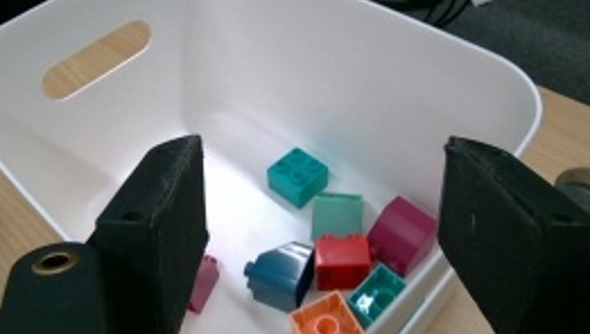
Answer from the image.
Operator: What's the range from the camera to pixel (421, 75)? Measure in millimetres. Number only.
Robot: 256
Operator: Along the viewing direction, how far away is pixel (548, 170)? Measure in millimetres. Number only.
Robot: 360
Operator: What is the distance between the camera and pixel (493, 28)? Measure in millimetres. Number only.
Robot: 1501
